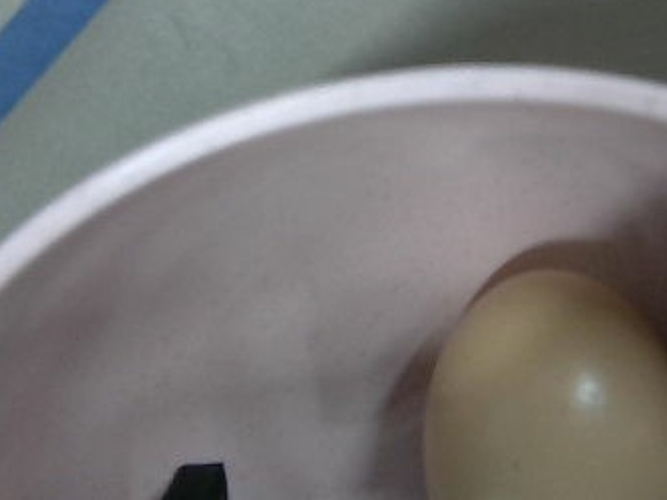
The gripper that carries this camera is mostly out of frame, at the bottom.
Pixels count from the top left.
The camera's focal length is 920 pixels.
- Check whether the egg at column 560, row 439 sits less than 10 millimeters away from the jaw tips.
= No
